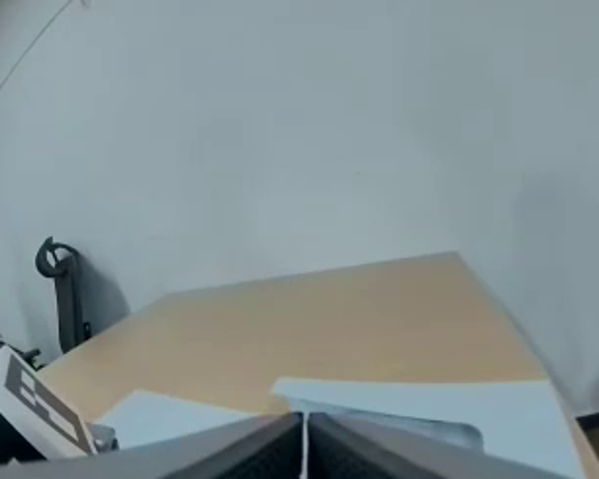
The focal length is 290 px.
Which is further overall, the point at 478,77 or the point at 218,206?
the point at 218,206

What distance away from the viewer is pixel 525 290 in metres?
0.672

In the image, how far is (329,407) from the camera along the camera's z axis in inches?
8.88

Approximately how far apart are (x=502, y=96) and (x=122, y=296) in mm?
1479

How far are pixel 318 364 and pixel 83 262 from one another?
1.282 m

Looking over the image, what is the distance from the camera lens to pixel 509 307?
27.29 inches

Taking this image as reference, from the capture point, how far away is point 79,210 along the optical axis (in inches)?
43.86

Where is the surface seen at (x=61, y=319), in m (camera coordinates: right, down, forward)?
(-1.038, 0.329, 1.059)

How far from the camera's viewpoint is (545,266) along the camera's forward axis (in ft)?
2.110

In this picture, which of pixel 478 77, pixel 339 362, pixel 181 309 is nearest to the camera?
pixel 339 362

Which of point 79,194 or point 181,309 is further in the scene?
point 79,194

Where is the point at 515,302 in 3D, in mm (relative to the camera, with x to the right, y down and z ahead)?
(593, 163, 685)

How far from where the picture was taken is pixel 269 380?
15.07 inches

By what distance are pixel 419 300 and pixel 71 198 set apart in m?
1.396

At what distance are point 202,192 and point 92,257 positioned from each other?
67.6 cm

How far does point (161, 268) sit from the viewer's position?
1034mm

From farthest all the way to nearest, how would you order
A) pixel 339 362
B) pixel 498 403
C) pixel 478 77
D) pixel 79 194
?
pixel 79 194
pixel 478 77
pixel 339 362
pixel 498 403

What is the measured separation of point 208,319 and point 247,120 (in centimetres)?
55.8

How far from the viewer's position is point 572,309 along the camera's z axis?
62.8cm

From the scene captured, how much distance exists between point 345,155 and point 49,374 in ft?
3.046

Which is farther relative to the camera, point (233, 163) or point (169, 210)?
point (169, 210)

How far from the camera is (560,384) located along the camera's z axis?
65.8 cm

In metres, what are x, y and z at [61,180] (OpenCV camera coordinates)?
(-1.059, -0.279, 1.117)
